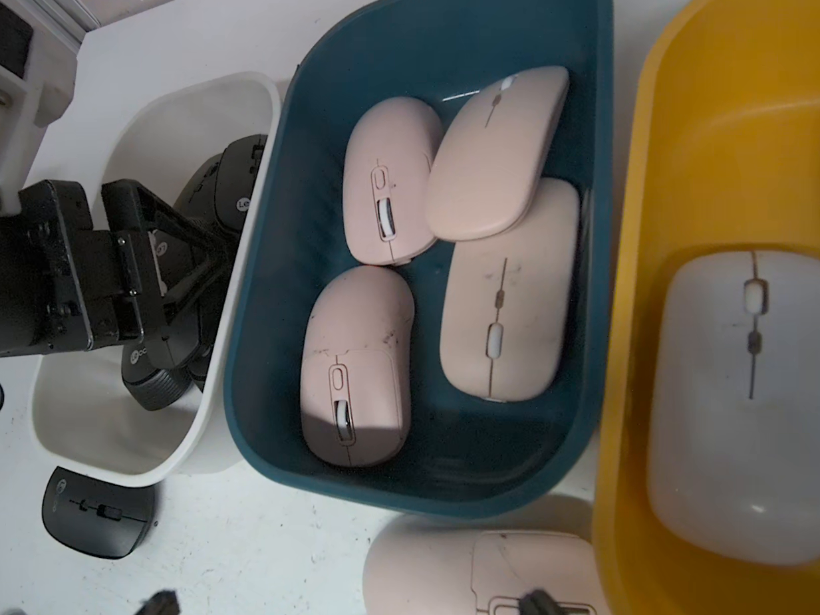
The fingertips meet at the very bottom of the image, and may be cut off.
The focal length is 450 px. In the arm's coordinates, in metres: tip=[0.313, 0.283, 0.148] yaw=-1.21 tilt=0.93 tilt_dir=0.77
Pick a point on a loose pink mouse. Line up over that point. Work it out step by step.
Loose pink mouse: at (447, 599)
Spot straight below the gripper: (464, 582)
Error right in the picture ≈ -0.007 m
Error up in the picture ≈ -0.006 m
Picture right, in the arm's axes = (cos(yaw), sin(yaw)) = (cos(-1.21), sin(-1.21)) = (0.353, -0.936)
Picture up, in the arm's axes = (-sin(yaw), cos(yaw)) = (0.936, 0.353)
Move = error right · picture right + error up · picture up = -0.007 · (0.353, -0.936) + (-0.006) · (0.936, 0.353) = (-0.008, 0.004) m
New position = tip + move = (0.313, 0.283) + (-0.008, 0.004) = (0.305, 0.287) m
Distance to move = √((-0.008)² + 0.004²) = 0.009 m
Lined up before moving (within 0.02 m)? 0.009 < 0.02, so yes
